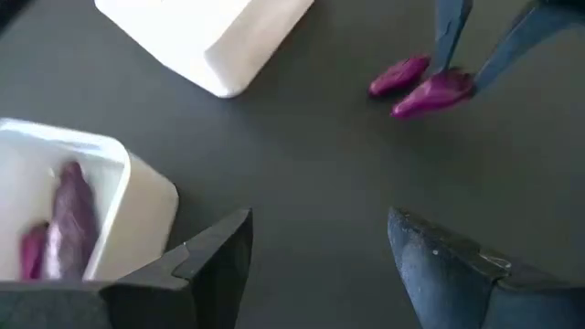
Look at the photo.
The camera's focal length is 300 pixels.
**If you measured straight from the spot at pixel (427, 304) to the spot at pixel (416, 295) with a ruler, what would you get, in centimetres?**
0.6 cm.

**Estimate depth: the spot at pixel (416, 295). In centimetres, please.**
8.6 cm.

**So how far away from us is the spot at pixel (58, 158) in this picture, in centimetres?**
26.6 cm.

